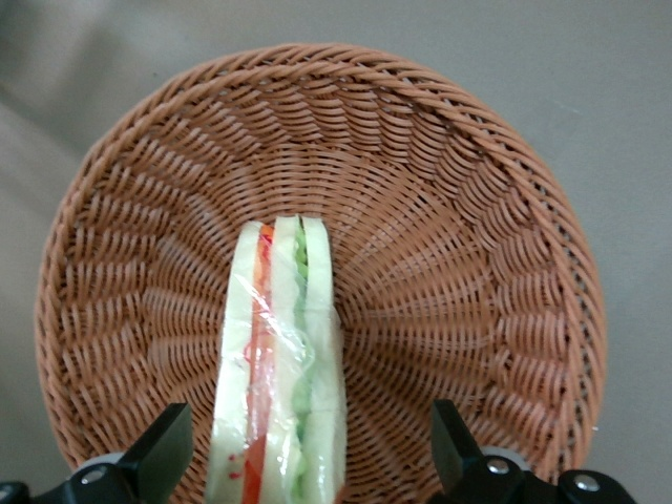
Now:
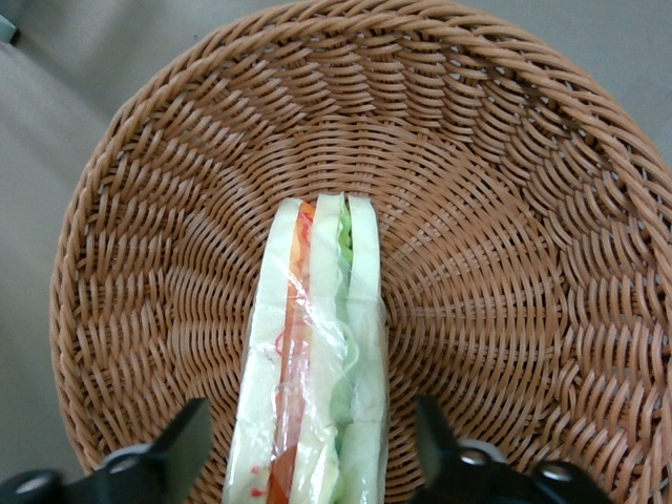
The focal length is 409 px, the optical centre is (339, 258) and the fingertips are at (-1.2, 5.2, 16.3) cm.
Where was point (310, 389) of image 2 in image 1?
[275, 388]
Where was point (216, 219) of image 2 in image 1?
[186, 242]
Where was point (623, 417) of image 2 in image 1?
[541, 390]
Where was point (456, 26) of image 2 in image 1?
[383, 71]
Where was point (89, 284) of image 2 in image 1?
[71, 310]
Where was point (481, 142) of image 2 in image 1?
[415, 163]
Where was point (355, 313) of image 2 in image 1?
[311, 321]
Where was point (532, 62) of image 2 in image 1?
[448, 100]
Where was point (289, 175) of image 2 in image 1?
[249, 200]
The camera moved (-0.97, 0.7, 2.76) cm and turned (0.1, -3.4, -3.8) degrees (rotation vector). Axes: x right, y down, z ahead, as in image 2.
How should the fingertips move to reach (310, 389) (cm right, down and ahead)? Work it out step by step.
In image 1: (275, 388)
Lens distortion: small
With the camera's turn undone = (275, 388) rotated by (-0.1, 3.4, 3.8) degrees = (291, 384)
Shift in x = 291 − 310 = -19 px
Pixels from centre = 291 − 339 = -48 px
Depth = (focal length × move right − pixels from centre × move ahead) / shift = (409 × (-0.97) − (-48) × 2.76) / (-19) = (-396.73 − (-132.48)) / (-19) = -264.25 / (-19) = 13.9 cm
Right of the camera = (x − centre x) × depth / focal length = (310 − 339) × 13.9 / 409 = -1.0 cm
Down from the camera = (y − centre y) × depth / focal length = (389 − 258) × 13.9 / 409 = 4.5 cm
Offset = (right, down, depth) − fingertips = (-1.0, 4.5, 13.9) − (-1.2, 5.2, 16.3) = (0.2, -0.7, -2.4) cm
Between the fingers? maybe
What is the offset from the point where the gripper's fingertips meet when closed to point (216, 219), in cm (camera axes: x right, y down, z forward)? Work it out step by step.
In image 1: (186, 242)
Lens distortion: small
With the camera's turn undone = (186, 242) rotated by (-0.1, 3.4, 3.8) degrees = (214, 234)
Shift in y = 234 − 219 = 15 px
Pixels from centre = 234 − 258 = -24 px
Depth = (focal length × move down − pixels from centre × move ahead) / shift = (409 × 0.7 − (-24) × 2.76) / 15 = (286.3 − (-66.24)) / 15 = 352.54 / 15 = 23.5 cm
Right of the camera = (x − centre x) × depth / focal length = (216 − 339) × 23.5 / 409 = -7.1 cm
Down from the camera = (y − centre y) × depth / focal length = (219 − 258) × 23.5 / 409 = -2.2 cm
Offset = (right, down, depth) − fingertips = (-7.1, -2.2, 23.5) − (-1.2, 5.2, 16.3) = (-5.9, -7.4, 7.2) cm
Between the fingers? no
